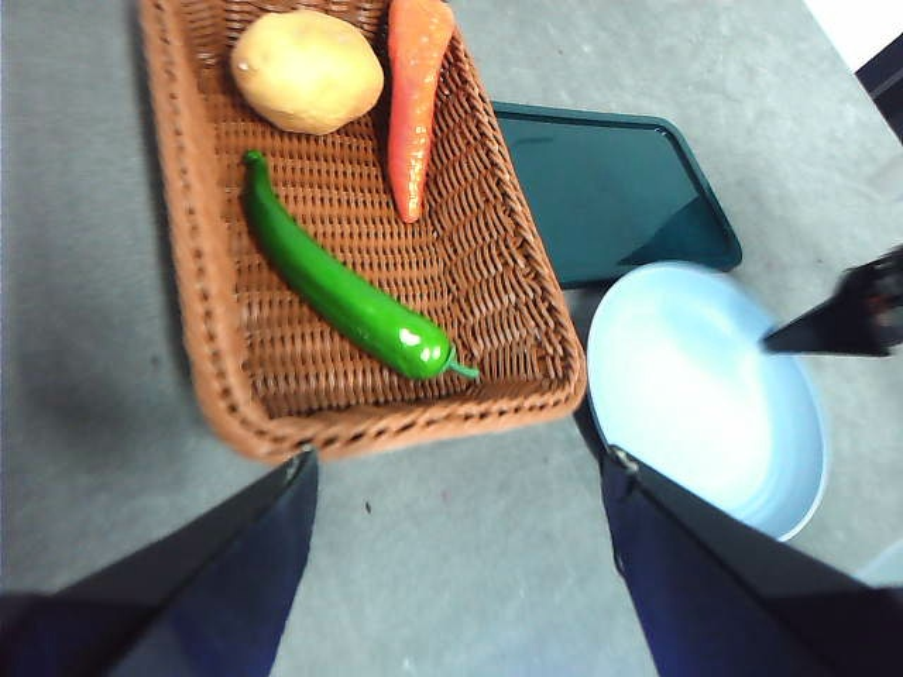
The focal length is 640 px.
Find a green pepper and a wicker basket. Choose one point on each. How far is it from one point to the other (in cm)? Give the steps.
Green pepper: pixel (397, 334), depth ≈ 31.6 cm
Wicker basket: pixel (284, 387), depth ≈ 31.2 cm
Offset across the image ≈ 6.0 cm
Depth offset = 31.6 - 31.2 = 0.4 cm
Straight-line distance = √(offset across the image² + depth offset²) = √(6.0² + 0.4²) = 6.0 cm
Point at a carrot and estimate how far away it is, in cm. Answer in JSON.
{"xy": [421, 24], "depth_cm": 38.8}
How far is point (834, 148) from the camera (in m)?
0.78
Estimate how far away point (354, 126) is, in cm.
41.0
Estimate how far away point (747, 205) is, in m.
0.62
